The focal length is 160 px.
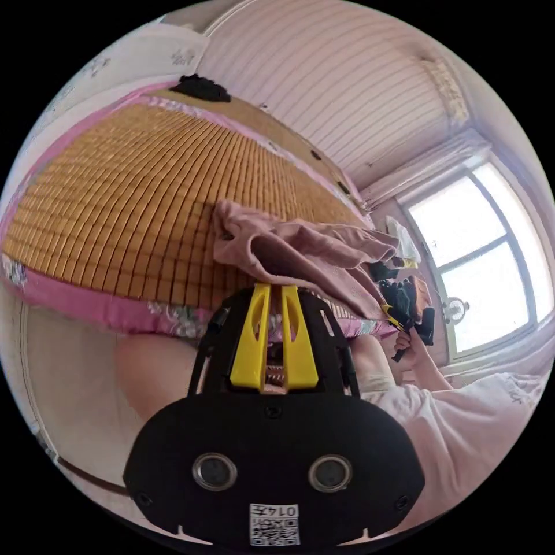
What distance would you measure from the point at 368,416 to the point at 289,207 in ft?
2.084

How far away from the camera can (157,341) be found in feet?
0.714

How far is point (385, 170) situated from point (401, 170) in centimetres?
28.6

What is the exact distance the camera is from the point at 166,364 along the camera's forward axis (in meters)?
0.205

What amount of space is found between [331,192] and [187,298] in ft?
3.774

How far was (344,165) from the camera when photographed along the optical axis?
5.744 ft

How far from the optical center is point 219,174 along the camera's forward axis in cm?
40.7

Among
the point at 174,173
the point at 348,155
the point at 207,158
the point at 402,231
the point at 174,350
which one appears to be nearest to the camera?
the point at 174,350

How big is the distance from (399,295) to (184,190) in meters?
1.145

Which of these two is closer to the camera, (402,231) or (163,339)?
(163,339)

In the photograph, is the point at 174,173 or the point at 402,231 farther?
the point at 402,231

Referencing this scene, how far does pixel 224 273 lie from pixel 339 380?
29.4cm

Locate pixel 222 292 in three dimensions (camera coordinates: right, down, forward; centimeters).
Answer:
(-10.7, 1.7, 30.0)

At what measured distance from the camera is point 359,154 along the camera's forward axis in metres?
1.548

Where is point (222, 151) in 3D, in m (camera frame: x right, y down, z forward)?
(-0.206, -0.480, 0.454)

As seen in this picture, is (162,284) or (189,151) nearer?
(162,284)

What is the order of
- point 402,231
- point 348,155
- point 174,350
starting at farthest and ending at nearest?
point 348,155
point 402,231
point 174,350

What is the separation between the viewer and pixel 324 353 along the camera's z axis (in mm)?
72

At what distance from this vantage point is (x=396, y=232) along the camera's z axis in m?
0.761

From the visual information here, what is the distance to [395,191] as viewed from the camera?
1.663 meters

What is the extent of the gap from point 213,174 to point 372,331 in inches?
35.84

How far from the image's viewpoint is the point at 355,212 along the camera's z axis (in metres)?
1.237

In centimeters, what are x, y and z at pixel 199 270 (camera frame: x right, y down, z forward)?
(-14.9, -2.5, 28.4)
